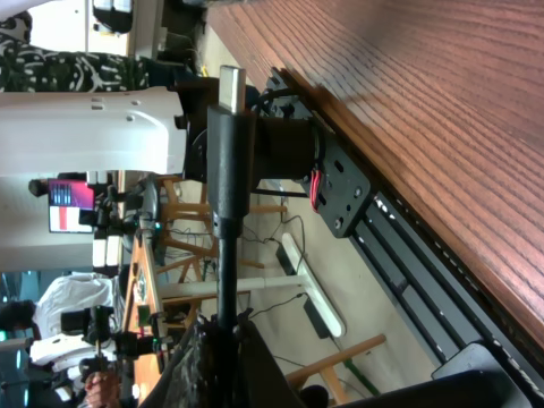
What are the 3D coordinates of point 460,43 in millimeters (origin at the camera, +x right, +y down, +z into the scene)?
(133, -114, 273)

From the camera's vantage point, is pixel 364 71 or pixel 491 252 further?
pixel 364 71

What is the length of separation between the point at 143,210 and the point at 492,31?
1.850 metres

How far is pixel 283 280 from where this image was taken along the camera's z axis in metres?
2.151

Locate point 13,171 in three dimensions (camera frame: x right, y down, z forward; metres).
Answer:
(-0.195, -0.024, 0.257)

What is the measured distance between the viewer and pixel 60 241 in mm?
4108

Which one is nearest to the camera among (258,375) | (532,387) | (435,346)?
(258,375)

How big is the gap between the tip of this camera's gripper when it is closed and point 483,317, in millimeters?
205

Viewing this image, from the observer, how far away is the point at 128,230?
1.874 metres

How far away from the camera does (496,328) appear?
233 millimetres

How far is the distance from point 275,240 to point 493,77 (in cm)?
217.2

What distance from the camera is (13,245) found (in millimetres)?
3890

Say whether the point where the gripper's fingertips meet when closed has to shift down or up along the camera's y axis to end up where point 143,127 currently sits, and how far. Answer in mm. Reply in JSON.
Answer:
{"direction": "up", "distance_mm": 94}

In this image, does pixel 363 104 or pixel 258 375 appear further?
pixel 363 104

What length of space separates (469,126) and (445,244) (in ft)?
0.278

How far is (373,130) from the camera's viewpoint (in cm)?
34.8

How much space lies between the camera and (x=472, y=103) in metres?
0.266

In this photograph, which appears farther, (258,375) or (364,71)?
(364,71)

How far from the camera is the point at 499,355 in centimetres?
23.0

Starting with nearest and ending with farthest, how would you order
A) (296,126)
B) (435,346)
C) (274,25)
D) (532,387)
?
(532,387) < (435,346) < (296,126) < (274,25)

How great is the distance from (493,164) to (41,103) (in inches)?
12.40

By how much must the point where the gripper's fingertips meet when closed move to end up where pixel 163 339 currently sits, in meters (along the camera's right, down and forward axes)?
(-0.374, 0.446, 1.174)

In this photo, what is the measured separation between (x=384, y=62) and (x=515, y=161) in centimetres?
14.6

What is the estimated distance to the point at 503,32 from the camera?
24.8cm

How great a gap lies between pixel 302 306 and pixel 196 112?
77.29 inches

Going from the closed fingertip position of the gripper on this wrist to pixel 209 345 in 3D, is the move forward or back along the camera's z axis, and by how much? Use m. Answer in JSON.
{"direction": "back", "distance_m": 0.019}

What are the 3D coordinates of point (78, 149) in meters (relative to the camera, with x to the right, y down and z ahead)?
(-0.148, -0.042, 0.267)
